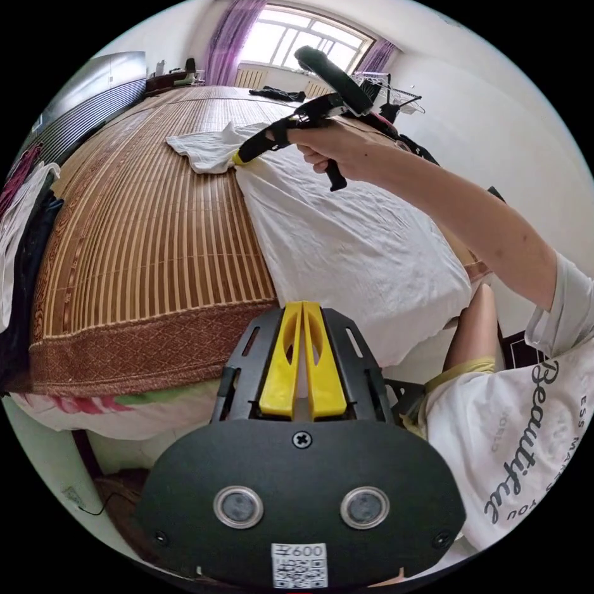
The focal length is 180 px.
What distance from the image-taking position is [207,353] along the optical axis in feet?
0.461

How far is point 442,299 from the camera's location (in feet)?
0.979

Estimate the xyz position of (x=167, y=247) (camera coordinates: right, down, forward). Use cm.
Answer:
(-14.6, -5.7, 16.7)

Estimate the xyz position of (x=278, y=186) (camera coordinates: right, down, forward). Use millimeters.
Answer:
(-31, -186, 268)

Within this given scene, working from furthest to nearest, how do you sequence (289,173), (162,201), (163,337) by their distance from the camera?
(289,173), (162,201), (163,337)

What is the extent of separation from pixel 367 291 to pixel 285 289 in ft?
0.381

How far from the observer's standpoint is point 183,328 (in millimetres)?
141

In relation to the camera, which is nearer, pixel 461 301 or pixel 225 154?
pixel 225 154

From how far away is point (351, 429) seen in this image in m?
0.046

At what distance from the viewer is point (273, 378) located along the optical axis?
7.2 centimetres

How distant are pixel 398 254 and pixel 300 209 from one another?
0.194 m

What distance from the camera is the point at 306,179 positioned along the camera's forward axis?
304 millimetres

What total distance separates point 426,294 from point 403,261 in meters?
0.076

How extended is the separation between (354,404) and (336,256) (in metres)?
0.209

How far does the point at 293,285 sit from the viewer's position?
0.203 metres

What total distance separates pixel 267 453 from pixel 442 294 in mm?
415

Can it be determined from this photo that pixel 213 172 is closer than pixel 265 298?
No

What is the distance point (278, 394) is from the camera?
65 mm

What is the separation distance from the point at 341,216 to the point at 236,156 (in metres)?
0.214

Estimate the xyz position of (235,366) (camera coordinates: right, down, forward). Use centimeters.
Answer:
(-2.9, 3.2, 7.6)

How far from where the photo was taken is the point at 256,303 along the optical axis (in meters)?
0.181

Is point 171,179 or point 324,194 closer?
point 171,179

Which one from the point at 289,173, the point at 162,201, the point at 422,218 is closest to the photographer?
the point at 162,201
